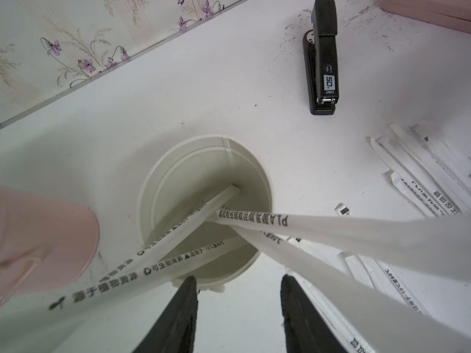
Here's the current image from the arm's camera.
Sideways distance, fingertips to the black stapler?
(1) 0.102m to the left (2) 0.102m to the right
2
left shift needed to align gripper with the pink cup?
(1) No (2) Yes
2
Please tell me how far I should go up or down in the gripper's own frame to center on the black stapler.
(1) 0.107m up (2) 0.107m down
1
Robot, how far forward along the tool axis is the black stapler from your fingertips?
(1) 0.240m (2) 0.129m
1
